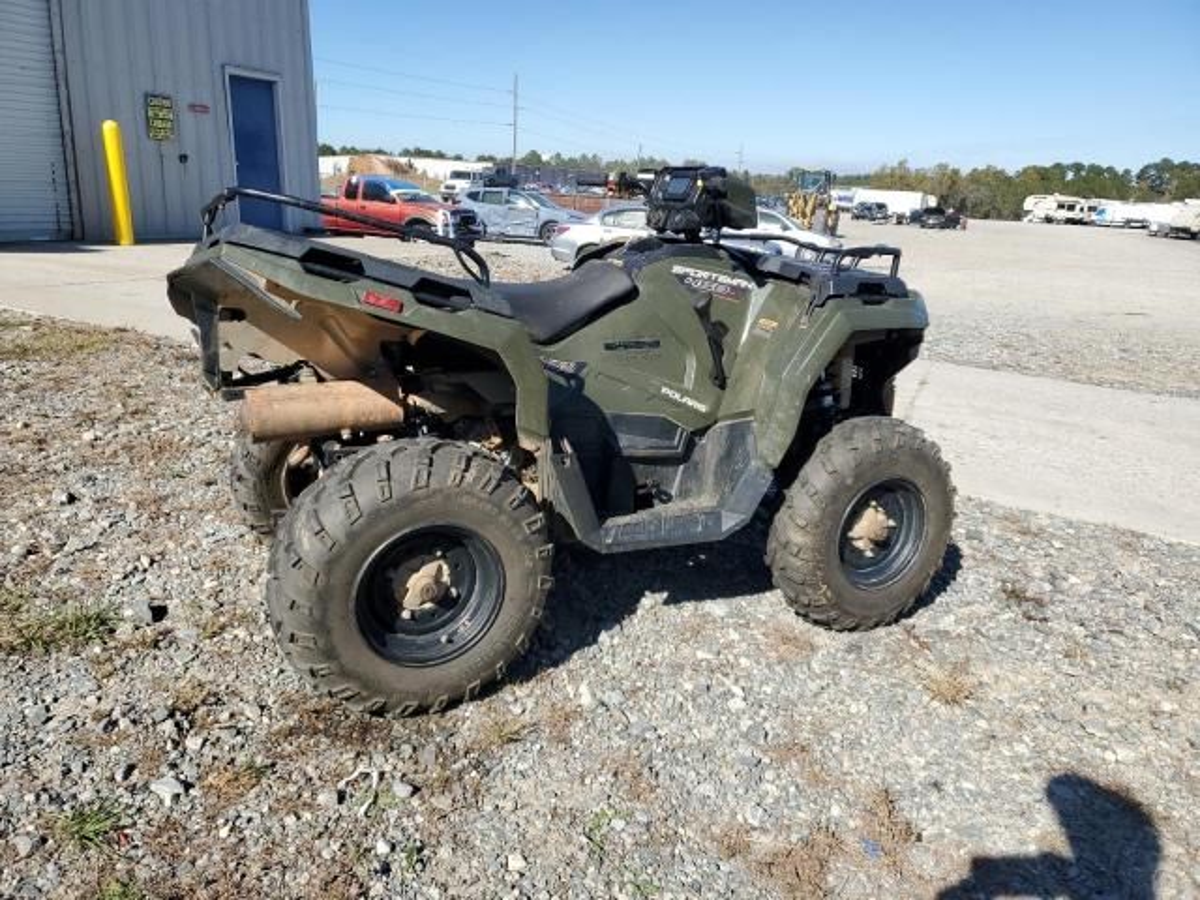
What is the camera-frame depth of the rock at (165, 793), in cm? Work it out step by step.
Edge pixels: (155, 779), (176, 803)
Physical size parallel to the image plane ≈ 9.0 cm
Size in pixels = √((176 - 155)² + (803 - 779)²) = 32 px
Focal length ≈ 920 px
Distance from the camera = focal length · physical size / size in pixels = 920 · 9.0 / 32 = 258.8 cm
